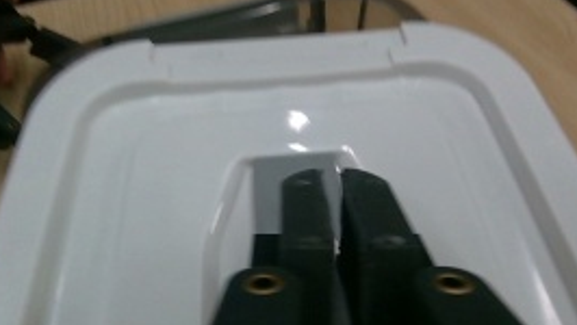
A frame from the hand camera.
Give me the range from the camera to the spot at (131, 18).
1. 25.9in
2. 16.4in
2. 16.4in
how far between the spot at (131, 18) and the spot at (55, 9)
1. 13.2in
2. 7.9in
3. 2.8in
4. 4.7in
3. 2.8in
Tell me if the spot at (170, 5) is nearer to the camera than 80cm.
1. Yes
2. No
1. Yes
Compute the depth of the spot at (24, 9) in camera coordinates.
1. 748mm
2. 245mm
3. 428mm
3. 428mm
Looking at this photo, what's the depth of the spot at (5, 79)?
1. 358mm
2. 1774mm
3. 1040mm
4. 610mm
1. 358mm
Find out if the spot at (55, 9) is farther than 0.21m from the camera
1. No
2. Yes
2. Yes
